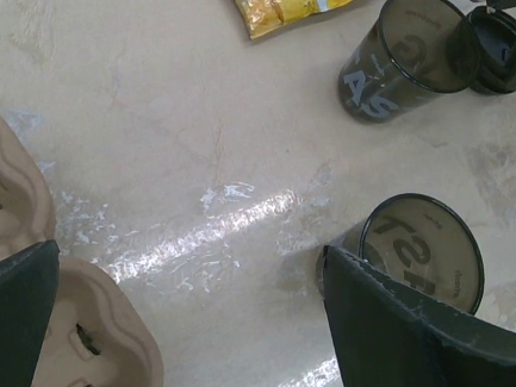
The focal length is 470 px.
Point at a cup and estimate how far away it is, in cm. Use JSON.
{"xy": [418, 55], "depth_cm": 40.2}
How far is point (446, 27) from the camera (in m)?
0.373
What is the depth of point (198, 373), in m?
0.323
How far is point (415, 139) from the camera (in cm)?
43.0
